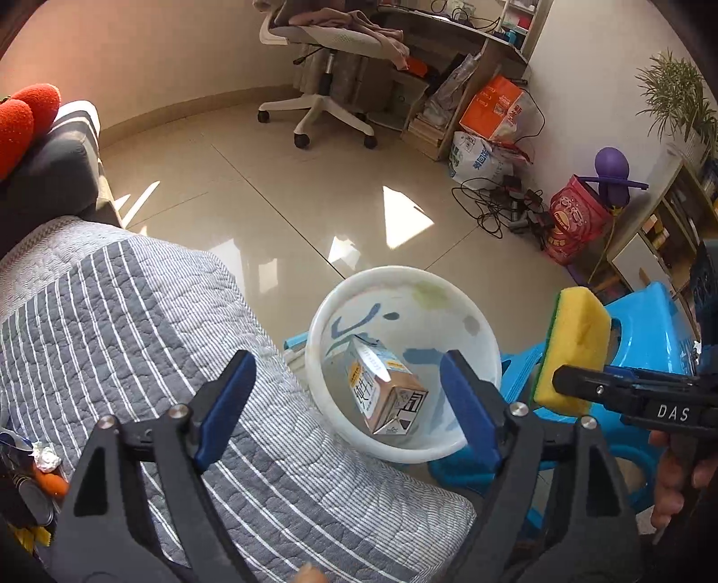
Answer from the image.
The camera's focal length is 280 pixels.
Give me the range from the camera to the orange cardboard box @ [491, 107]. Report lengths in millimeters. 908 mm
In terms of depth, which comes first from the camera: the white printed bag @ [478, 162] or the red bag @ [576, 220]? the red bag
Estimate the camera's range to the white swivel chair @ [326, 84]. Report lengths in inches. 39.7 in
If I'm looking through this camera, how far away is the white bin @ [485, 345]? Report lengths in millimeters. 253 mm
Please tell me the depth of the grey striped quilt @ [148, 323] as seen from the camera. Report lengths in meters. 0.218 m
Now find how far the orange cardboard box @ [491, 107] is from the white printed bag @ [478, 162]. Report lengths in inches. 10.8 in
